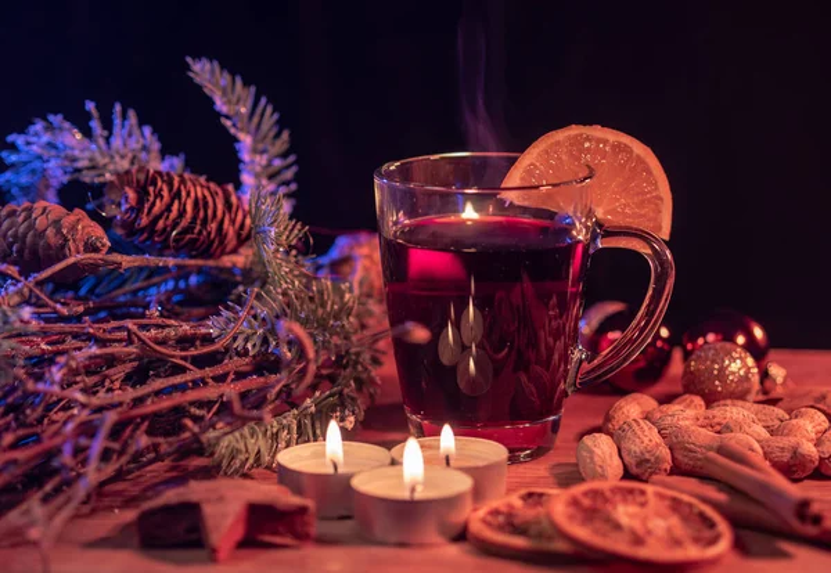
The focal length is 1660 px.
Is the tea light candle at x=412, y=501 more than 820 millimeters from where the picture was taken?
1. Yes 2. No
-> 2.
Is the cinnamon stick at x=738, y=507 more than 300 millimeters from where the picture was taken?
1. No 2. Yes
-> 2.
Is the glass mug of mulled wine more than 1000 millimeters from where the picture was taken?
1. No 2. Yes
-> 1.
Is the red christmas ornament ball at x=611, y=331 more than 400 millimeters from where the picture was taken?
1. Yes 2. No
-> 1.
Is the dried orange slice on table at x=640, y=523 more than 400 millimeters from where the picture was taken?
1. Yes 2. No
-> 1.
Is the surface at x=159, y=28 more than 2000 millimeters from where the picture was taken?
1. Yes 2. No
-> 2.
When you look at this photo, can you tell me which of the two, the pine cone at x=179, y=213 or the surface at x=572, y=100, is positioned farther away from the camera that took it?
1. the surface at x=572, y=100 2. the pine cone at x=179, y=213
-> 1.
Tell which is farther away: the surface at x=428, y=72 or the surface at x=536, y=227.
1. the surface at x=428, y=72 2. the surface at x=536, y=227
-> 1.
